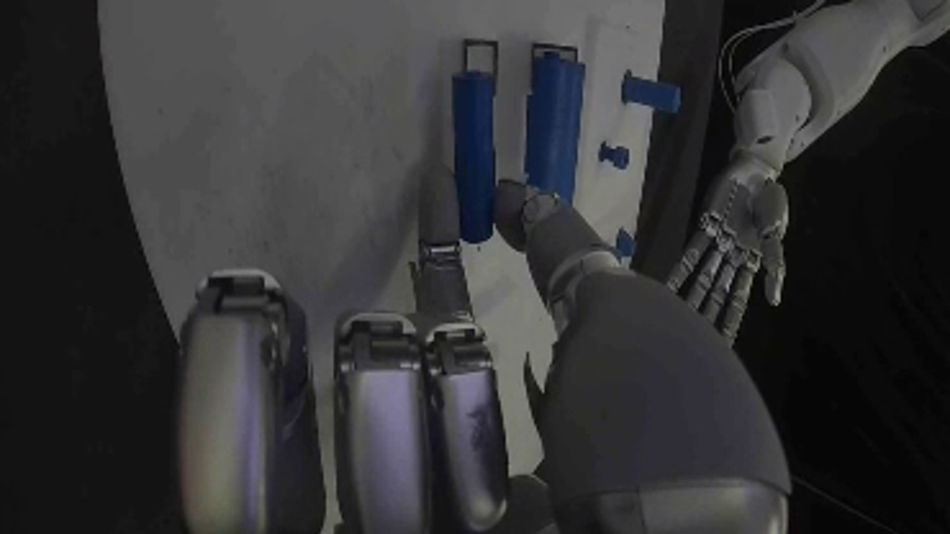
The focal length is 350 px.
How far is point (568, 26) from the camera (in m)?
0.187
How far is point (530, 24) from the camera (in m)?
0.163
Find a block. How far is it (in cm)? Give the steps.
Pixel: (558, 124)
Opposite edges: (527, 120), (579, 125)
Apparent size = √((579 − 527)² + (125 − 120)²) = 52 px
Actual size ≈ 2.5 cm
Distance from the camera = focal length × actual size / apparent size = 350 × 2.5 / 52 = 16.8 cm
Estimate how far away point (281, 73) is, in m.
0.087
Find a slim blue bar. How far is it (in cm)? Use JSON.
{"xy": [476, 155], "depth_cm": 13.0}
